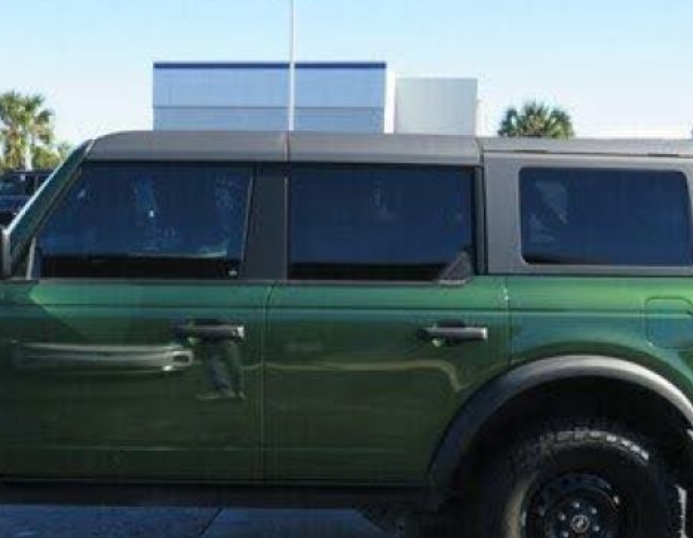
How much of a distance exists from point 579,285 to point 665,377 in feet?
1.58

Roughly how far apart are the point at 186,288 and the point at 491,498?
1466 millimetres

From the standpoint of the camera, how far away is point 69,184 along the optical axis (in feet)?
15.5

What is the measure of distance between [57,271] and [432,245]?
1.49 metres

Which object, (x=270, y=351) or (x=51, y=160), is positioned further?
(x=51, y=160)

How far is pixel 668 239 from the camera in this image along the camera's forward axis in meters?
4.90

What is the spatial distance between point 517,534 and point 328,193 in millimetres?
1545

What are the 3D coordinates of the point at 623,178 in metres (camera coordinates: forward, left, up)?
(4.94, -1.10, 0.36)

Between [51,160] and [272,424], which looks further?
[51,160]

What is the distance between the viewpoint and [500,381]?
4.69 m

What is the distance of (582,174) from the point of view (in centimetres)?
493

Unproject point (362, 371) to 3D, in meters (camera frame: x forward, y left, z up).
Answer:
(4.66, -0.06, -0.40)

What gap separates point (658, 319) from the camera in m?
4.77

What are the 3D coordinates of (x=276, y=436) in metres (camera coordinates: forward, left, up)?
(4.68, 0.27, -0.65)

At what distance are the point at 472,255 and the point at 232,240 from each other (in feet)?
3.11

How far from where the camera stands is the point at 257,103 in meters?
72.0

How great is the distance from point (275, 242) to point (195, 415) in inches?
29.5

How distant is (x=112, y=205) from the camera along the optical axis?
4732 millimetres

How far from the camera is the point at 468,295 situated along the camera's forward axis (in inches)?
186

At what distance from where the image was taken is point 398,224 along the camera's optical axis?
4.82 meters

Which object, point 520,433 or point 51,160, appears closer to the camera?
point 520,433
